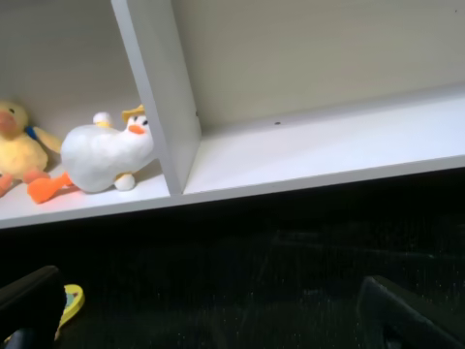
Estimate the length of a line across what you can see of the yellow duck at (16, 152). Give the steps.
Real size ≈ 11.3 cm
Edge pixels: (6, 192), (27, 113)
Apparent size = √((27 − 6)² + (192 − 113)²) = 82 px
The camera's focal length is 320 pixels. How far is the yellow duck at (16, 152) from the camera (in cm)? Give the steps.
Depth = focal length × real size ÷ apparent size = 320 × 11.3 ÷ 82 = 44.1 cm
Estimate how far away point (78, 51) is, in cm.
41.9
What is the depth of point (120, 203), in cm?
33.2
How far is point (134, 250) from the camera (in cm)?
39.8
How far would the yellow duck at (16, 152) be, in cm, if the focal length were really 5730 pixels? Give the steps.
Depth = focal length × real size ÷ apparent size = 5730 × 11.3 ÷ 82 = 789.6 cm
